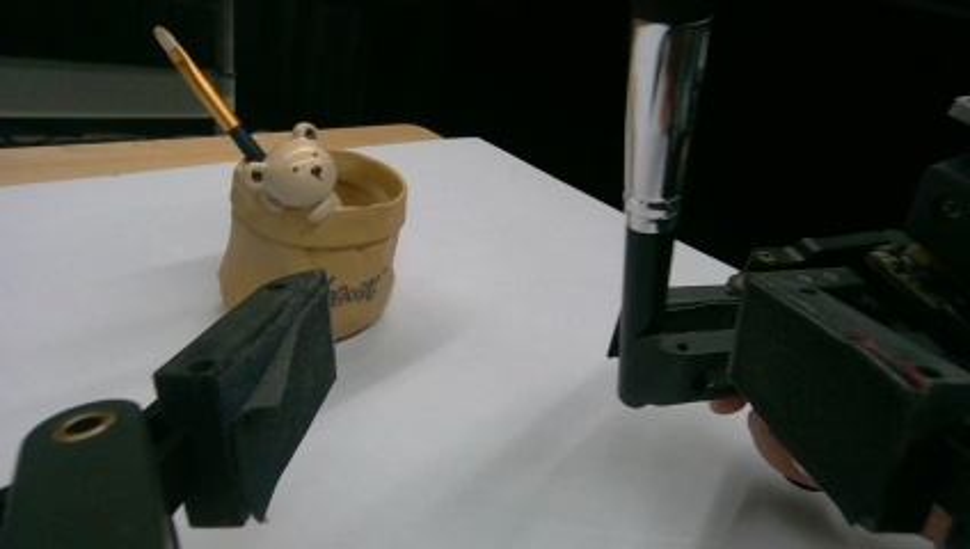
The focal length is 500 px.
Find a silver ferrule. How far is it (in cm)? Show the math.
Position in the image: (669, 51)
Edge pixels: (628, 122), (692, 128)
Span in pixels = √((692 − 628)² + (128 − 122)²) = 64 px
Real span ≈ 1.2 cm
Distance = focal length × real span / span in pixels = 500 × 1.2 / 64 = 9.4 cm
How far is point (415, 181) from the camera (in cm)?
45.2
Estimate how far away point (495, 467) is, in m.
0.22
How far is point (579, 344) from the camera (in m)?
0.31
